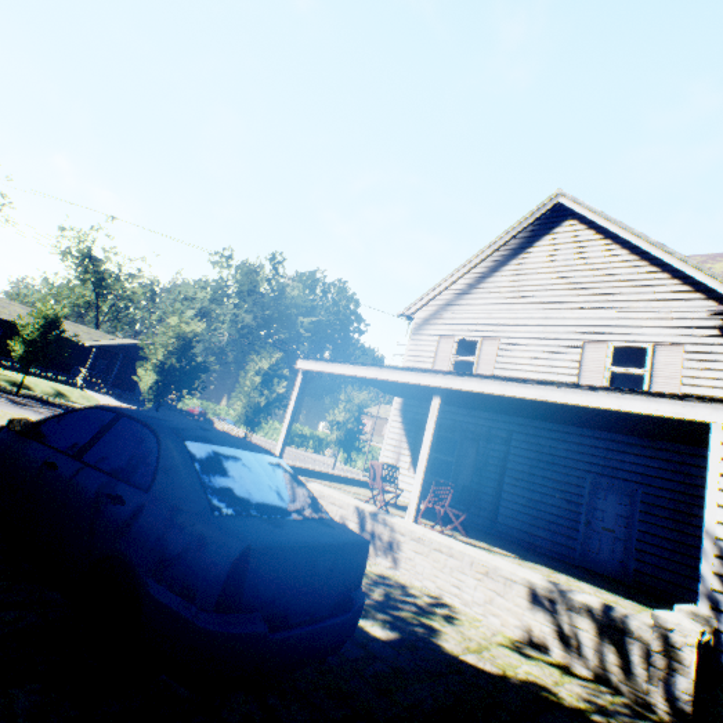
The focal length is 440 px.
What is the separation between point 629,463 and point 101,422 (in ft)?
40.3

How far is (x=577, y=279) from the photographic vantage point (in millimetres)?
14159

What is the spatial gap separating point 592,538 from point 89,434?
12249 millimetres

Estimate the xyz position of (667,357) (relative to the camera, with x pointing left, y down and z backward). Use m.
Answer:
(-7.97, -0.17, -12.00)

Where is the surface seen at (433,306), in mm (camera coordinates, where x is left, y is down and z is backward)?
(-2814, -2253, -17546)

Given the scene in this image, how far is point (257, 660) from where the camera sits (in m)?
2.79

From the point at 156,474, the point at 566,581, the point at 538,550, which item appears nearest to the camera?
the point at 156,474

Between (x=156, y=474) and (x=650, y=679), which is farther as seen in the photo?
(x=650, y=679)

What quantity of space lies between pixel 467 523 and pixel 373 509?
263 inches

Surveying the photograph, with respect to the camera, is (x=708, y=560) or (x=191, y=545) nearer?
(x=191, y=545)

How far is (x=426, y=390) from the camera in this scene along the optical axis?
545 inches

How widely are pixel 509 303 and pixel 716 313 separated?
5.60 metres

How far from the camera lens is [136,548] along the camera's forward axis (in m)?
2.99

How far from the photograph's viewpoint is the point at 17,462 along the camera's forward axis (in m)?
4.15

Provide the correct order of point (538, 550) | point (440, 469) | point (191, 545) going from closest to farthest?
point (191, 545) < point (538, 550) < point (440, 469)

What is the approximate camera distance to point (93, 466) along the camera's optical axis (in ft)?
12.1

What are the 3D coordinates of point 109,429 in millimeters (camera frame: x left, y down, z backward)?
(2280, 600, -3953)

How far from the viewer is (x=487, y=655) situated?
544 centimetres

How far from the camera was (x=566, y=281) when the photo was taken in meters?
14.4

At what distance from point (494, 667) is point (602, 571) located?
8.16 meters

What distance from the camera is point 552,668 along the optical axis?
5.69m

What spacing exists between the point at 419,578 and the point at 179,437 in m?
5.46

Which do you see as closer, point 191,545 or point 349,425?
point 191,545
